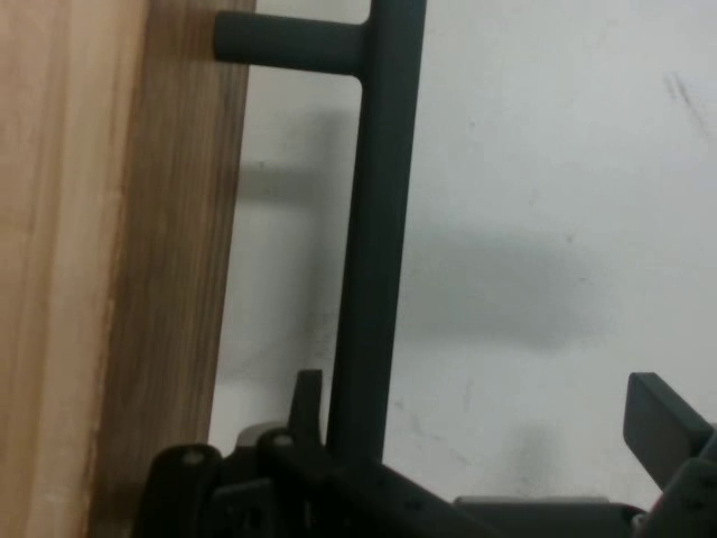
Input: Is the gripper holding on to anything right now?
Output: Nothing appears to be gripped
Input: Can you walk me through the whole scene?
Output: A wooden panel with a darker brown edge runs along the left side, and a dark bar with a short side post stands next to it. Behind them is a pale, slightly scuffed surface with soft shadows. Black gripper parts reach in along the bottom and the lower right.
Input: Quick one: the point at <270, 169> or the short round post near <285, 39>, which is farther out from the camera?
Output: The point at <270, 169>.
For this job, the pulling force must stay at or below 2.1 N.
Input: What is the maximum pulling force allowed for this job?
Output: 2.1 N
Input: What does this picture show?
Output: It shows a dark bar handle beside a wooden panel, with part of a black gripper in view and a pale surface behind.
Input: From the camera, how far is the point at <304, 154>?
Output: 10.1 in.
